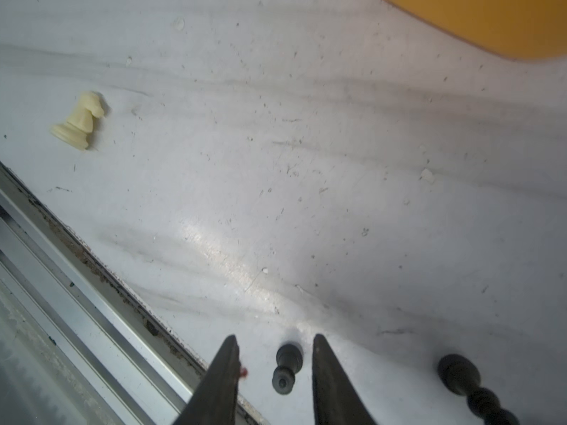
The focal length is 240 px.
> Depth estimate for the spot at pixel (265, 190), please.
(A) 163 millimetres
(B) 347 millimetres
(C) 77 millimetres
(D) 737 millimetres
(A) 163 millimetres
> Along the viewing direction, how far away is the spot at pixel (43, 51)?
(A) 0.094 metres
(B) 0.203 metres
(B) 0.203 metres
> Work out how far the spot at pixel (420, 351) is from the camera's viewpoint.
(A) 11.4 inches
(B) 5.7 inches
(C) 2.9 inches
(B) 5.7 inches
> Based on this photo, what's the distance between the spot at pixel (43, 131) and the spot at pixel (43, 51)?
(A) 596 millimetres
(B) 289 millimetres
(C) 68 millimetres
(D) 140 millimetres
(C) 68 millimetres
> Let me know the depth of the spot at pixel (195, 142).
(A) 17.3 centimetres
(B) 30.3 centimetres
(A) 17.3 centimetres
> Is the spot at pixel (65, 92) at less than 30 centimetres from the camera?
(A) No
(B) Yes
(B) Yes
